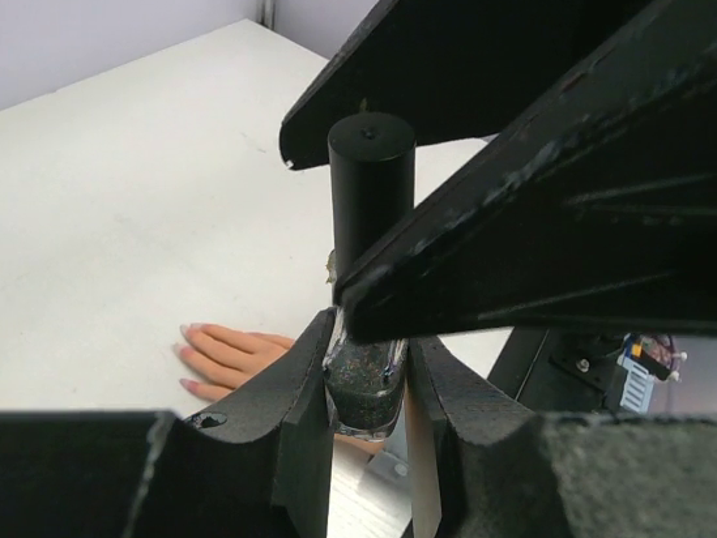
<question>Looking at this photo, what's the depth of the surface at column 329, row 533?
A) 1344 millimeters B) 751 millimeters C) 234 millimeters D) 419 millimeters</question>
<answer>D</answer>
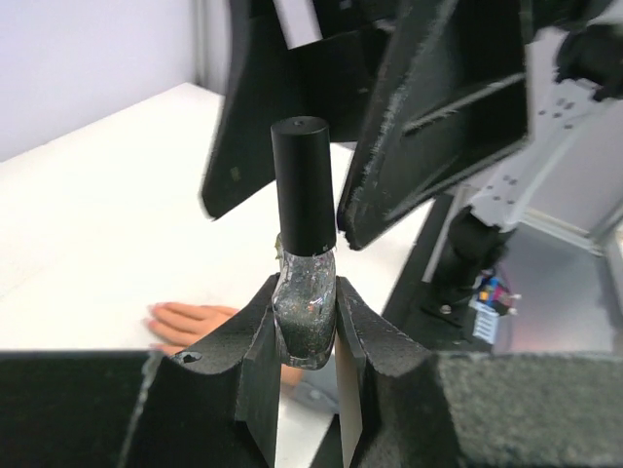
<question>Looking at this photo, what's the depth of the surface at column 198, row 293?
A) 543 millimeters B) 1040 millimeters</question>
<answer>A</answer>
